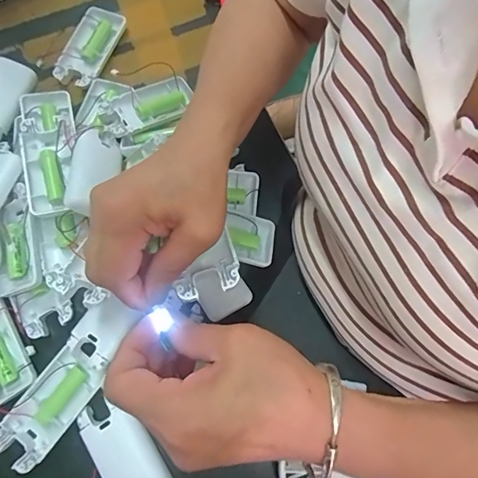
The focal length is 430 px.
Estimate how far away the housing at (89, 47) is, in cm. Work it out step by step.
Edges: (109, 11), (66, 85)
Physical size ~ 9.1 cm
Size in pixels = sqrt((109 - 66)**2 + (85 - 11)**2) = 86 px
Depth = focal length * physical size / size in pixels = 430 * 9.1 / 86 = 45.5 cm
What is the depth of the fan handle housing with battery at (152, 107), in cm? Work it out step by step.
Edges: (102, 120), (192, 92)
Physical size ~ 9.2 cm
Size in pixels = sqrt((192 - 102)**2 + (120 - 92)**2) = 94 px
Depth = focal length * physical size / size in pixels = 430 * 9.2 / 94 = 42.1 cm
